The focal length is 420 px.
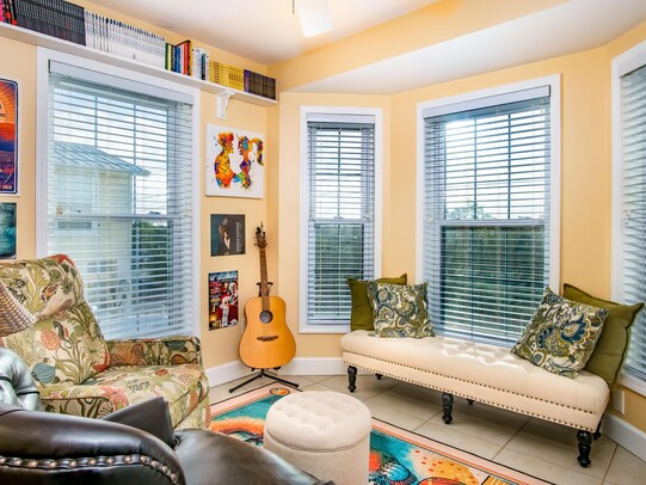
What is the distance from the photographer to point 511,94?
10.1 feet

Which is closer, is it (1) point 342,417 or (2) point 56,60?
(1) point 342,417

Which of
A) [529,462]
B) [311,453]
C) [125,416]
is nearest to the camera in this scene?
[125,416]

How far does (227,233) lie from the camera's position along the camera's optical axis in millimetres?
3611

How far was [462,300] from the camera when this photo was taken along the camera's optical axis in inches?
133

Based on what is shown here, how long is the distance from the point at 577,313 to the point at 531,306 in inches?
22.8

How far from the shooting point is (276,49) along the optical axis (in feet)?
11.5

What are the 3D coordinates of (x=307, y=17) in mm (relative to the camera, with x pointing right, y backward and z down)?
(-74, -2018, -1082)

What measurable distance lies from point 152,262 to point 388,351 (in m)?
1.88

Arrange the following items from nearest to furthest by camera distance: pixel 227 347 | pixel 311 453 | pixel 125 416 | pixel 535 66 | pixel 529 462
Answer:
pixel 125 416, pixel 311 453, pixel 529 462, pixel 535 66, pixel 227 347

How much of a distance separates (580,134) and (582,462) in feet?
6.70

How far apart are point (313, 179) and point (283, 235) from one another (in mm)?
577

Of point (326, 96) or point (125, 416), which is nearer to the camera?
point (125, 416)

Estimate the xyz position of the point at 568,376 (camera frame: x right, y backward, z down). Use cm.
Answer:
(141, -237, 77)

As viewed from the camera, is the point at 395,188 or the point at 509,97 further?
the point at 395,188

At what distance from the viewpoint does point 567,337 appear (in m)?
2.45

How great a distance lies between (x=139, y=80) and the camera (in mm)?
2998

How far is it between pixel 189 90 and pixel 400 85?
170 centimetres

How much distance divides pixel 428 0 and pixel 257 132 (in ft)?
5.89

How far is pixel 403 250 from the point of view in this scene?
3.68m

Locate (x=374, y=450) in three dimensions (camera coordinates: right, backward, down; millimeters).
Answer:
(305, -2478, 1234)

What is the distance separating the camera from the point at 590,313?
7.88ft

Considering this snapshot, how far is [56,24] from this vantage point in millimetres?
2480
